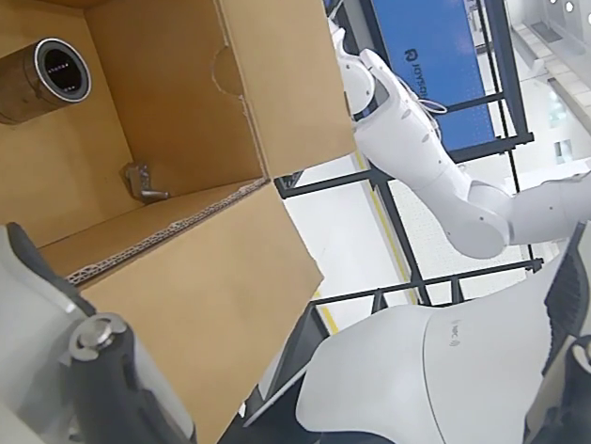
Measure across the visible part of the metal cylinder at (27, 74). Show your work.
Actual size ~ 4.8 cm
Edge pixels: (18, 50), (43, 113)
Apparent size = sqrt((43 - 18)**2 + (113 - 50)**2) = 68 px
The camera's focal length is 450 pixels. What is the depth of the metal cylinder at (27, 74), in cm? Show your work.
Distance = focal length * actual size / apparent size = 450 * 4.8 / 68 = 31.8 cm
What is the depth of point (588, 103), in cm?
552.2
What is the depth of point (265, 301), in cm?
36.9
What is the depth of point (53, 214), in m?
0.383
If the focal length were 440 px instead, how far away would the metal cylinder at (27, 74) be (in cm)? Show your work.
Distance = focal length * actual size / apparent size = 440 * 4.8 / 68 = 31.1 cm
